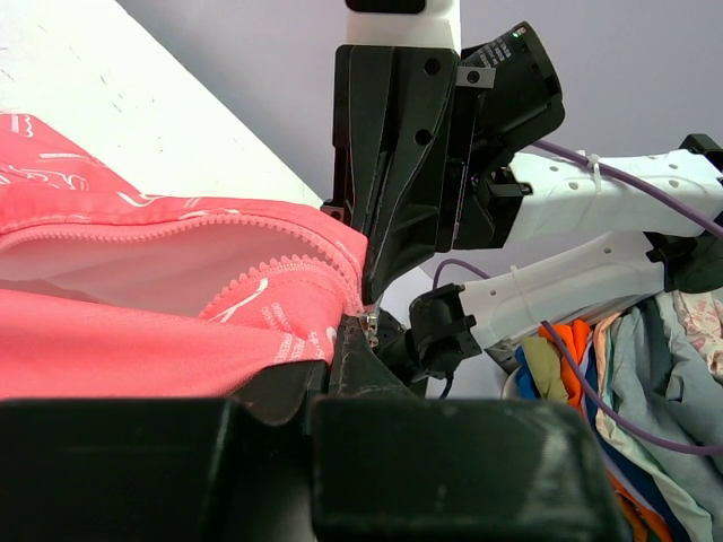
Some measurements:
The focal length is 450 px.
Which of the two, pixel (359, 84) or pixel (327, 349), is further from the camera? pixel (359, 84)
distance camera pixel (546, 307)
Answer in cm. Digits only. 45.9
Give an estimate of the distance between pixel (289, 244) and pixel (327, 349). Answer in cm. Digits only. 5.8
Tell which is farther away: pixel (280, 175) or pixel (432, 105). pixel (280, 175)
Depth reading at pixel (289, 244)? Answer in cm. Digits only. 15.7
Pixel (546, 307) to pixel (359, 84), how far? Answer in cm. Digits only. 34.3
